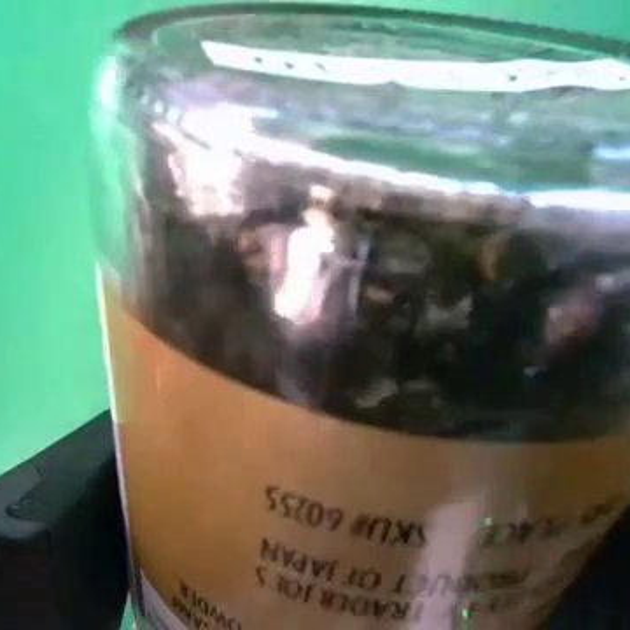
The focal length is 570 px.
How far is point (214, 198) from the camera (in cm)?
4.9
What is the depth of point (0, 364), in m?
0.188
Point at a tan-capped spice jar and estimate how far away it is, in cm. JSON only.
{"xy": [448, 216], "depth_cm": 4.3}
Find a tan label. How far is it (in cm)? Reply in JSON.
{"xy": [317, 522], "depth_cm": 5.2}
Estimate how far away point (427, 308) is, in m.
0.045
